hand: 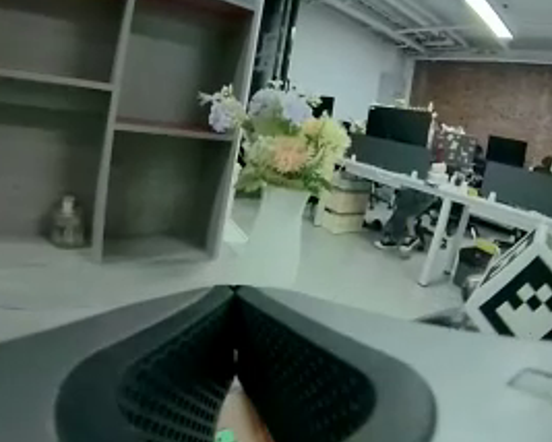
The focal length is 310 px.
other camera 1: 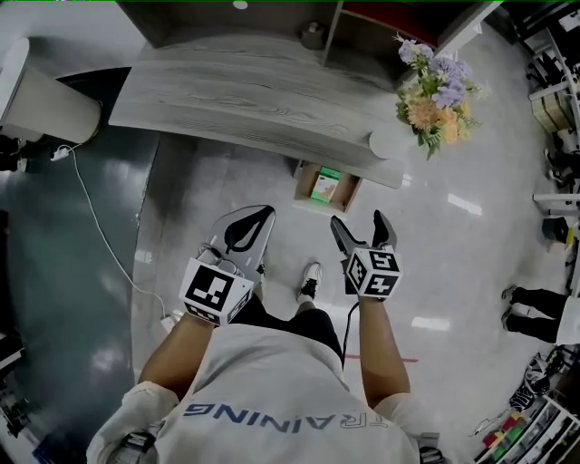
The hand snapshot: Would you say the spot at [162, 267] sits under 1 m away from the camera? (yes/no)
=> Yes
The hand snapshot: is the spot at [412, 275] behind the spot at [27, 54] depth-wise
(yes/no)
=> Yes
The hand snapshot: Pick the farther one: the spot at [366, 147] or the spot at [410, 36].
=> spot at [410, 36]
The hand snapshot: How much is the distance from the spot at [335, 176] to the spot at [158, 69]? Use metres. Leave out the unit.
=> 2.80
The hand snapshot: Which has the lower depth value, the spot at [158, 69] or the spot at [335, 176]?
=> spot at [158, 69]
